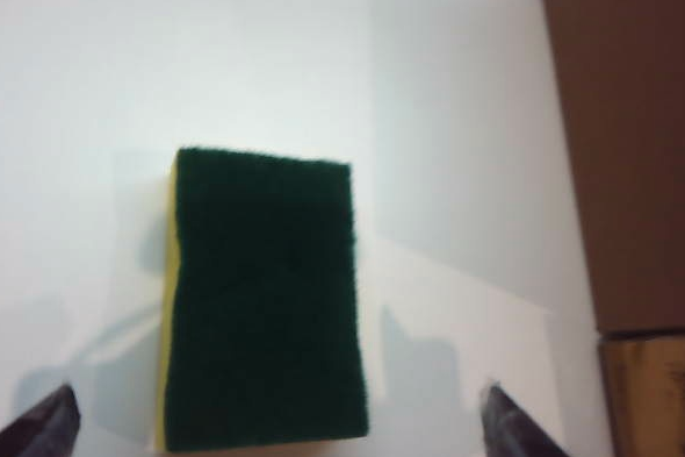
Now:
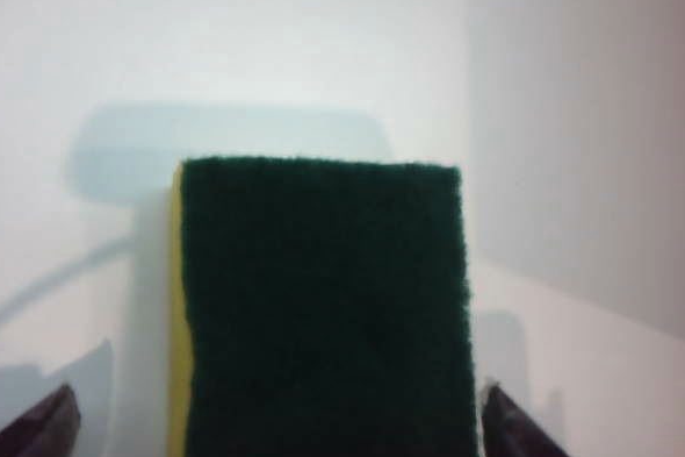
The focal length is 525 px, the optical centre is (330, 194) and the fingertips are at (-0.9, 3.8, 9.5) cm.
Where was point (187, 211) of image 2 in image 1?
[180, 176]
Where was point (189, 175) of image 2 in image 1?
[182, 155]
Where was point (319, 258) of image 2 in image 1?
[257, 210]
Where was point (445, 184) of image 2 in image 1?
[341, 173]
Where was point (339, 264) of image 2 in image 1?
[270, 215]
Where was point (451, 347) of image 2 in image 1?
[341, 271]
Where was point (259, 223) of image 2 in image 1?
[220, 186]
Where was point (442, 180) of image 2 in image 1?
[340, 171]
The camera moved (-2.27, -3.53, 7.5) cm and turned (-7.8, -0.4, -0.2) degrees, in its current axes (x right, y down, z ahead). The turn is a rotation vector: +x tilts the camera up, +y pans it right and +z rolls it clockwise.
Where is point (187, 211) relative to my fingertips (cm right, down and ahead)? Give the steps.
Same point in image 1: (180, 176)
Lens distortion: small
With the camera's turn undone = (180, 176) rotated by (7.8, 0.4, 0.2) degrees = (182, 103)
Disparity in y = 103 - 211 = -108 px
Pixels from centre = 103 - 194 = -91 px
Depth = (focal length × move down - pixels from centre × move ahead) / disparity = (525 × (-3.53) - (-91) × 7.5) / (-108) = (-1853.25 - (-682.5)) / (-108) = -1170.75 / (-108) = 10.8 cm
Right of the camera = (x - centre x) × depth / focal length = (187 - 330) × 10.8 / 525 = -2.9 cm
Down from the camera = (y - centre y) × depth / focal length = (211 - 194) × 10.8 / 525 = 0.3 cm
Offset = (right, down, depth) - fingertips = (-2.9, 0.3, 10.8) - (-0.9, 3.8, 9.5) = (-2.0, -3.5, 1.3) cm
Between the fingers? no
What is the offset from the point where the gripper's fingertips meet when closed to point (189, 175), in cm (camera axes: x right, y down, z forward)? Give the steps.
Same point in image 1: (182, 155)
Lens distortion: small
With the camera's turn undone = (182, 155) rotated by (7.8, 0.4, 0.2) degrees = (183, 82)
Disparity in y = 82 - 175 = -93 px
Pixels from centre = 82 - 194 = -112 px
Depth = (focal length × move down - pixels from centre × move ahead) / disparity = (525 × (-3.53) - (-112) × 7.5) / (-93) = (-1853.25 - (-840)) / (-93) = -1013.25 / (-93) = 10.9 cm
Right of the camera = (x - centre x) × depth / focal length = (189 - 330) × 10.9 / 525 = -2.9 cm
Down from the camera = (y - centre y) × depth / focal length = (175 - 194) × 10.9 / 525 = -0.4 cm
Offset = (right, down, depth) - fingertips = (-2.9, -0.4, 10.9) - (-0.9, 3.8, 9.5) = (-2.0, -4.2, 1.4) cm
Between the fingers? no
